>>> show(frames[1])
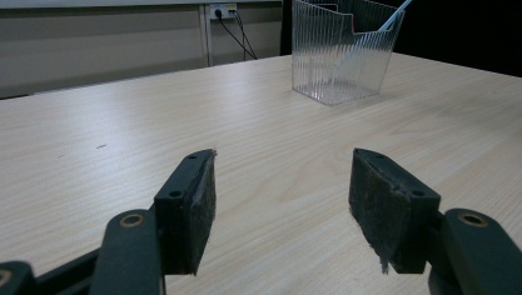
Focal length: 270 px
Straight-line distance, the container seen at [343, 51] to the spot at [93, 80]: 1.404 metres.
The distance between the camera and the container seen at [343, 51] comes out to 0.300 metres.
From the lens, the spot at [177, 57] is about 1.512 metres away.
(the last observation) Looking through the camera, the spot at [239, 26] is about 1.607 metres away.
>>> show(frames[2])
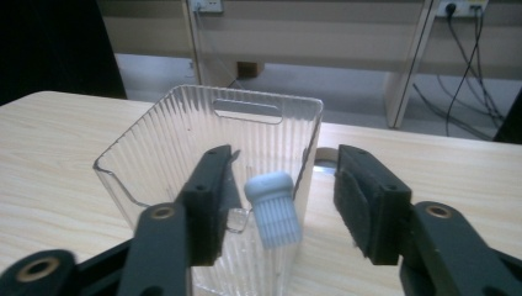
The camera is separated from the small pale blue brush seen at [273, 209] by 0.058 metres.
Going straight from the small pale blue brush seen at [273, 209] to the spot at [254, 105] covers 0.138 metres.
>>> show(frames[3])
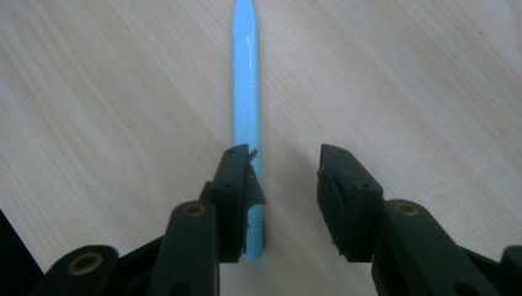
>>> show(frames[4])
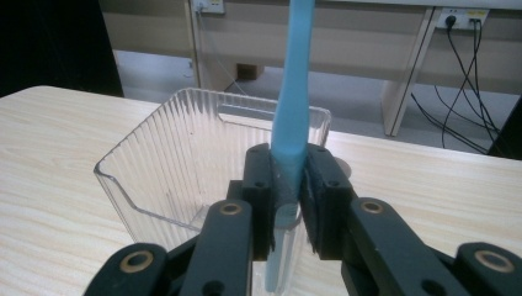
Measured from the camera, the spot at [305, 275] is 0.201 metres away.
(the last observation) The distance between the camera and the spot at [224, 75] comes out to 1.823 metres.
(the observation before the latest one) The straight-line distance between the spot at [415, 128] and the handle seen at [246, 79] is 0.082 metres.
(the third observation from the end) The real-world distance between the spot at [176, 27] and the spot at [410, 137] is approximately 1.463 metres.
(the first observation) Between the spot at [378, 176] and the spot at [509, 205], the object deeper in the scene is the spot at [509, 205].
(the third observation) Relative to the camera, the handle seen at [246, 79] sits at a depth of 0.124 metres.
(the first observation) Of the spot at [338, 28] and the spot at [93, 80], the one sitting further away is the spot at [93, 80].
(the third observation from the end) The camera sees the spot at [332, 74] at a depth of 2.134 metres.
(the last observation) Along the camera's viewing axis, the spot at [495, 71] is 1.156 metres out.
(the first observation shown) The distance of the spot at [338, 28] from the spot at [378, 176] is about 0.246 metres.
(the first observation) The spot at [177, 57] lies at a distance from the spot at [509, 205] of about 1.569 metres.
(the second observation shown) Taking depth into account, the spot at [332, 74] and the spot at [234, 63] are 0.786 metres apart.
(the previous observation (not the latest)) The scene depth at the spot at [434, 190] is 0.122 metres.
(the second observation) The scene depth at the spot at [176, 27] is 1.473 metres.
